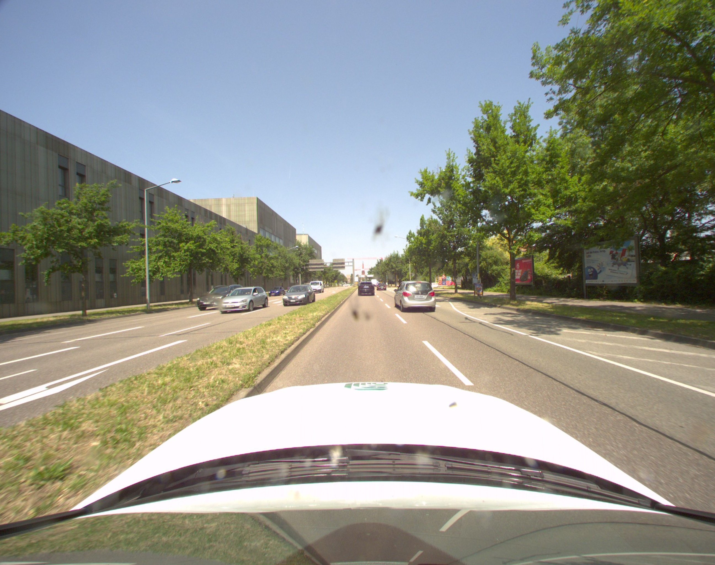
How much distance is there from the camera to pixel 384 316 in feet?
38.6

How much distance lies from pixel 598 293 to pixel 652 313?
386 inches

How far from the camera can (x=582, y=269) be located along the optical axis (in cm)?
1940

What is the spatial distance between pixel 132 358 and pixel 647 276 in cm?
2245

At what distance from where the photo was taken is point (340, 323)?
395 inches

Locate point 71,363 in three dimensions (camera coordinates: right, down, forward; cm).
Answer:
(-598, 167, 548)

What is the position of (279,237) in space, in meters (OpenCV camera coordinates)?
(-24.05, -12.59, 77.69)

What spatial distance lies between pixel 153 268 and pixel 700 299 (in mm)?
34894

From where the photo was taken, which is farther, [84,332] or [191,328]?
[84,332]

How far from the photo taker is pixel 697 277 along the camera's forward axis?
11.4 m

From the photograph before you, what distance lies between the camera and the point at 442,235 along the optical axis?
24545 millimetres

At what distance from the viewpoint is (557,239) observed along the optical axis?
23.8 m

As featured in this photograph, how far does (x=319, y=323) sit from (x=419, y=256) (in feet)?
99.0

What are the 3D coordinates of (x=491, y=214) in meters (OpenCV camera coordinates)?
(7.04, -3.60, 14.60)

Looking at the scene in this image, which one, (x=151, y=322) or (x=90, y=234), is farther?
(x=90, y=234)

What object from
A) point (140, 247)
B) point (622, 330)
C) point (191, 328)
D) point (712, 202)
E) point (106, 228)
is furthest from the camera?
point (140, 247)

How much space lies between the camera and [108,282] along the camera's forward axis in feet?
81.6

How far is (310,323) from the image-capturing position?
27.6 feet

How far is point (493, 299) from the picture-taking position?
19.2m

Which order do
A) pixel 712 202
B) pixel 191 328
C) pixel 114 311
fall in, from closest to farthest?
pixel 191 328 → pixel 712 202 → pixel 114 311

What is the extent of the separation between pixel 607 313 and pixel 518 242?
15.5 ft

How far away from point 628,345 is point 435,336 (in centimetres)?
418

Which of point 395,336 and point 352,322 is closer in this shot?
point 395,336
